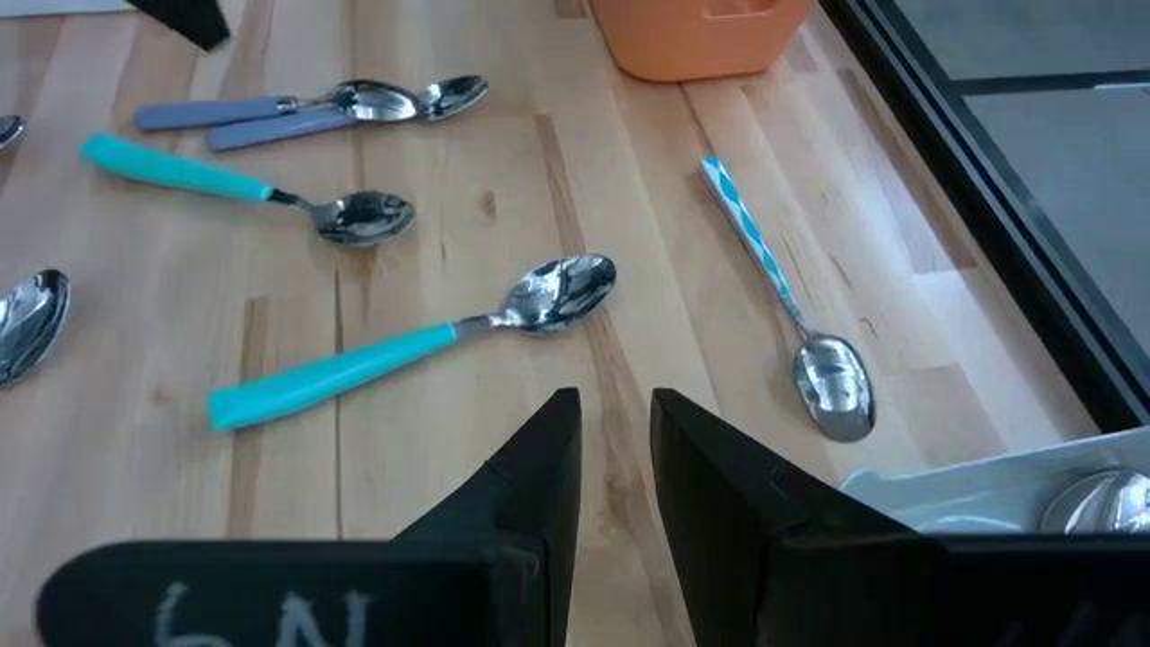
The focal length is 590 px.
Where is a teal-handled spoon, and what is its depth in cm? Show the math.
Pixel: (561, 290)
Endpoints: (214, 428), (614, 273)
Size in pixels = sqrt((614 - 214)^2 + (428 - 273)^2) = 429 px
True size: about 19.2 cm
Distance from the camera = focal length * true size / size in pixels = 590 * 19.2 / 429 = 26.4 cm
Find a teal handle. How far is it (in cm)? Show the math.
Pixel: (270, 398)
Endpoints: (209, 415), (453, 342)
Size in pixels = sqrt((453 - 209)^2 + (415 - 342)^2) = 255 px
True size: about 10.7 cm
Distance from the camera = focal length * true size / size in pixels = 590 * 10.7 / 255 = 24.8 cm
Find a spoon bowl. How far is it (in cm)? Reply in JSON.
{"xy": [33, 306], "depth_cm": 26.4}
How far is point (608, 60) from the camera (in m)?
0.399
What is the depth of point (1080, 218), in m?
1.498
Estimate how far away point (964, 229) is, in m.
0.341
